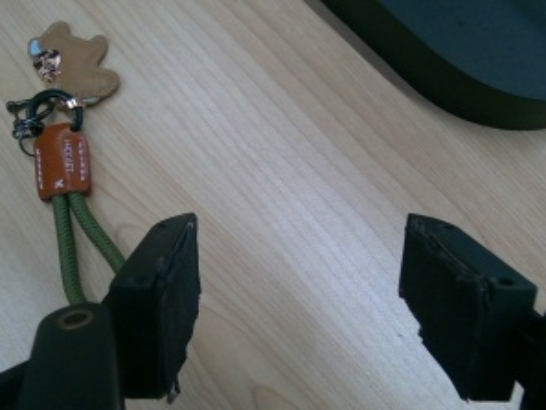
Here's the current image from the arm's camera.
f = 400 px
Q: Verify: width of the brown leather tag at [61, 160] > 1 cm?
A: yes
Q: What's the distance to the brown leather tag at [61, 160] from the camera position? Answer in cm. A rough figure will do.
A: about 19 cm
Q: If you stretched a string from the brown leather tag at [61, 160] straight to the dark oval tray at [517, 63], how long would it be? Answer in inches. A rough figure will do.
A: about 10 in
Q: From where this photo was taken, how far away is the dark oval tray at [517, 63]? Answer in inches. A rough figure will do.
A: about 9 in
